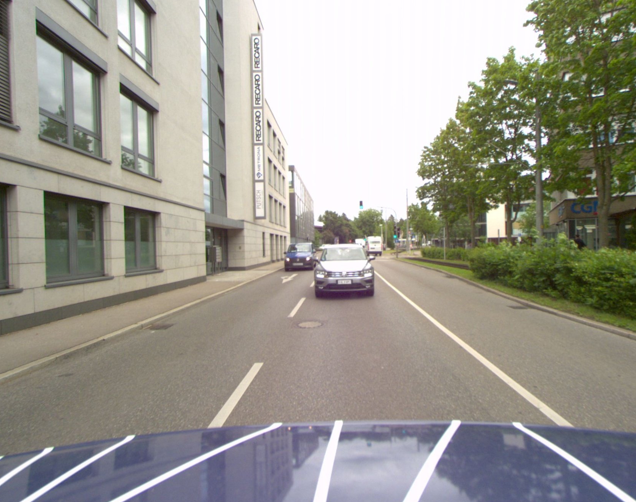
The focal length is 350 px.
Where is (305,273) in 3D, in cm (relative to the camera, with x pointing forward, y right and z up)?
(2106, -66, -137)

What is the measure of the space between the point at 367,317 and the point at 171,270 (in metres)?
8.11

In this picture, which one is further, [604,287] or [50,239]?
[50,239]

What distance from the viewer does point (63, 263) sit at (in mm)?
8395

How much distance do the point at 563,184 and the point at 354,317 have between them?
48.5 ft

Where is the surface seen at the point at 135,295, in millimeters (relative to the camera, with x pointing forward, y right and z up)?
(10792, -5434, -1329)

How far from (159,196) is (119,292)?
3.81 m

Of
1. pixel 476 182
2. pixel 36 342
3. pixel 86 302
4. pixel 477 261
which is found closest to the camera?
pixel 36 342

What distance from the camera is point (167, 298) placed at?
1199 cm

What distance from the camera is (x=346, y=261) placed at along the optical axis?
11646 millimetres

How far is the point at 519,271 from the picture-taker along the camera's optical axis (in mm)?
9852

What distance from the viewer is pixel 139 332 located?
7495 millimetres

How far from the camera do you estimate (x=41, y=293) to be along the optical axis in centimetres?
755

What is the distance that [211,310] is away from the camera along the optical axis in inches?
395

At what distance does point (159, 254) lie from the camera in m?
12.3

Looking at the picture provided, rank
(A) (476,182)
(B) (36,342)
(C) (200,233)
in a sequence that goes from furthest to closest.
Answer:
1. (A) (476,182)
2. (C) (200,233)
3. (B) (36,342)

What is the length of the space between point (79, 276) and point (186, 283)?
5.44 meters

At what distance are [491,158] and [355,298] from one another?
854 inches

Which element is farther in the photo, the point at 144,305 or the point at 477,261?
the point at 477,261

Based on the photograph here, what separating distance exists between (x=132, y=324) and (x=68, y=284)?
1.95m

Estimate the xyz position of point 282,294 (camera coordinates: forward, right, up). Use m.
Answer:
(12.53, -1.24, -1.56)

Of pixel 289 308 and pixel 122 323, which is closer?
pixel 122 323

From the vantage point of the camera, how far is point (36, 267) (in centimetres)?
741
